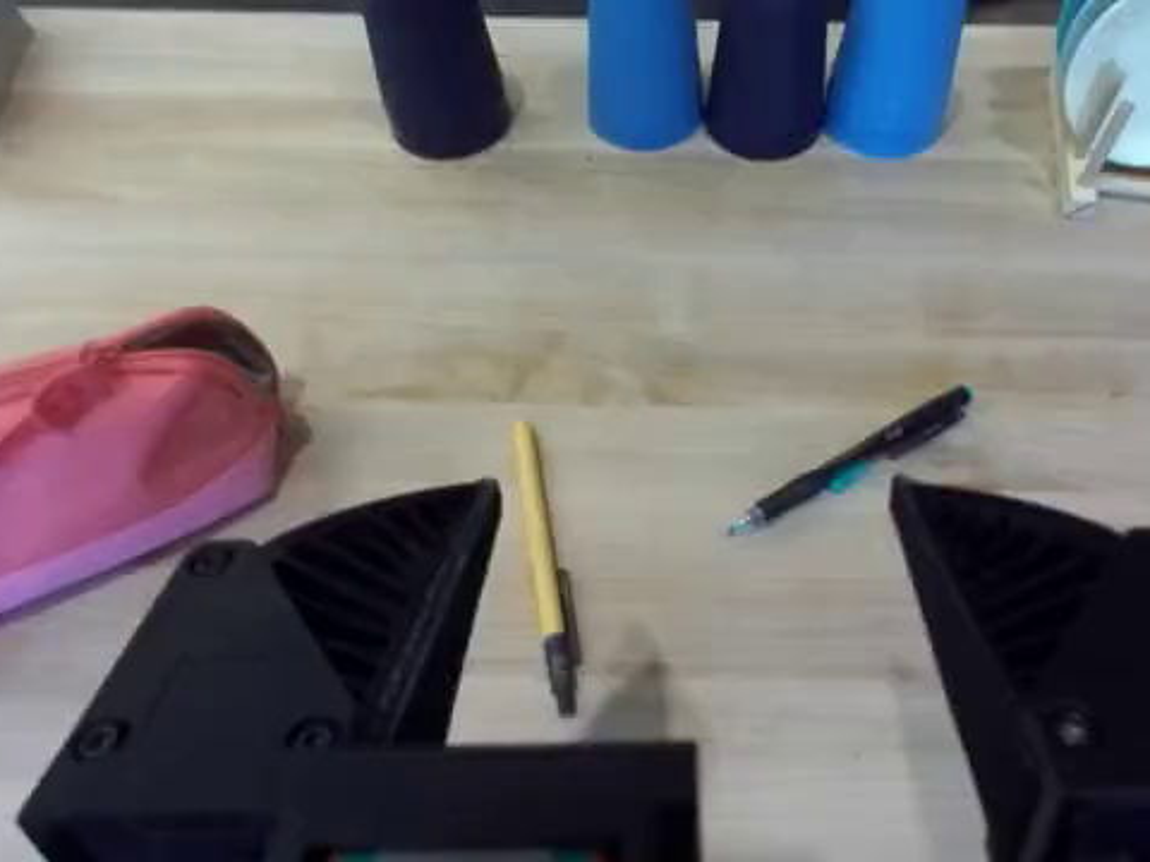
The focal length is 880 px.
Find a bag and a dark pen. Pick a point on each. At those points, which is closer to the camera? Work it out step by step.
Bag: at (94, 446), depth ~ 34.7 cm
Dark pen: at (937, 415), depth ~ 43.4 cm
Compare the depths: 34.7 < 43.4
Answer: bag
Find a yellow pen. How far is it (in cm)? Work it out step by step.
Location: (547, 578)
Edges: (519, 421), (572, 714)
Apparent size = sqrt((572 - 519)**2 + (714 - 421)**2) = 298 px
True size ~ 14.2 cm
Distance from the camera = focal length * true size / apparent size = 880 * 14.2 / 298 = 41.9 cm
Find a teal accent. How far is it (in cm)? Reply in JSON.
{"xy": [846, 477], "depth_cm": 41.9}
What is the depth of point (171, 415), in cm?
35.8
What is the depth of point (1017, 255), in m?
0.500
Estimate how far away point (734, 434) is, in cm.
43.8
